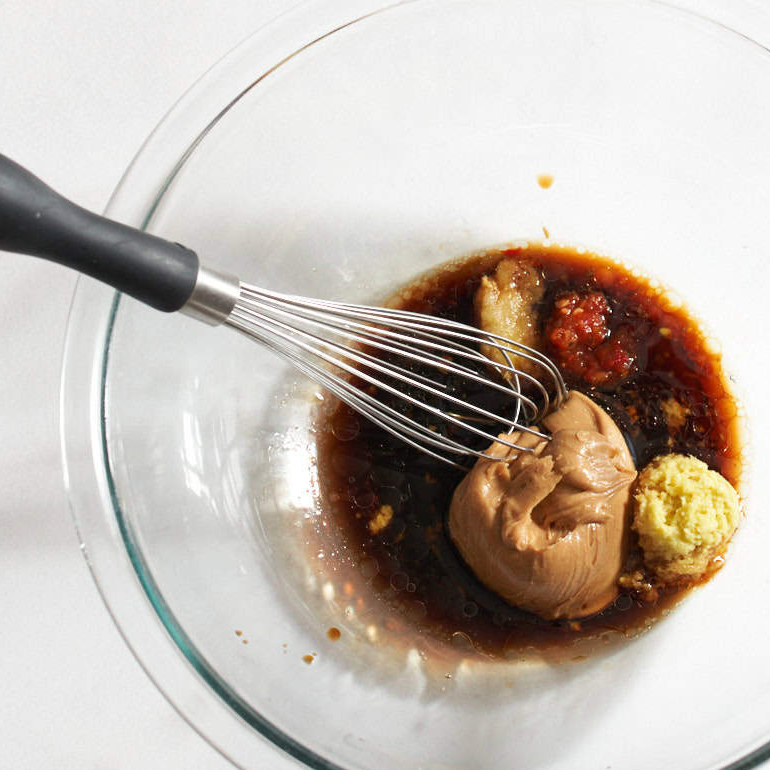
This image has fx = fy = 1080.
[request] Could you estimate how far the peanut butter dollop is from the camera?
[reply] 0.331 meters
[request] What is the distance between the camera and the surface at (284, 120)?
[reply] 0.336 meters
[request] From the camera, how far is the surface at (65, 585)?
[reply] 0.350 meters
[request] Is the surface at (614, 496) at less than 0.2 meters from the camera? Write 1 for yes and 0 for no.
[reply] 0
[request] how far apart the surface at (65, 585) and the peanut butter dollop seen at (550, 515)
[reply] 0.160 meters
